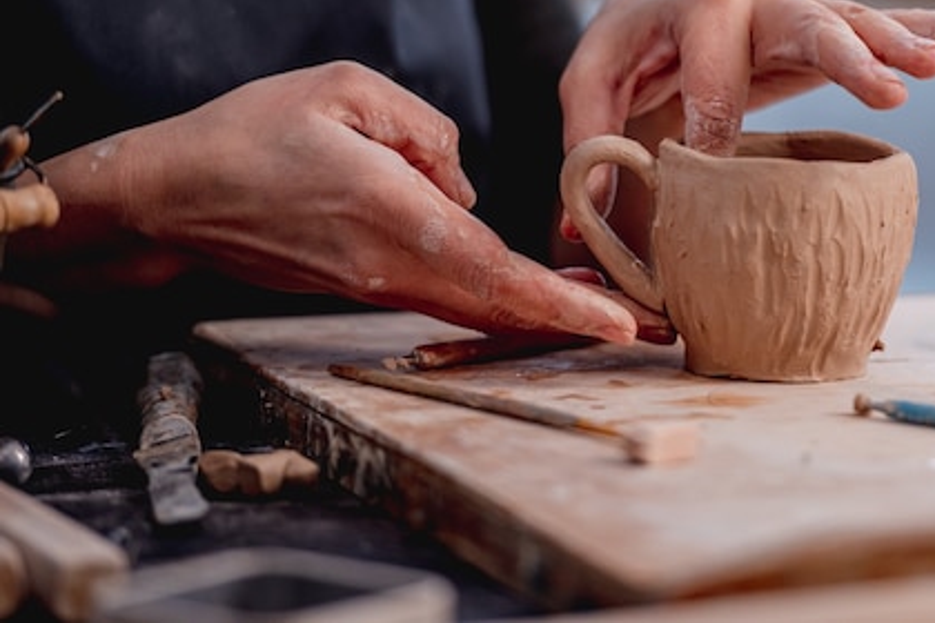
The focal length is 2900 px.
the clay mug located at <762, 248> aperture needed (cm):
10.8
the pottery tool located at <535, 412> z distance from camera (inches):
33.8
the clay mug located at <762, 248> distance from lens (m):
0.899
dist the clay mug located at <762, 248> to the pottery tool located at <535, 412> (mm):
93
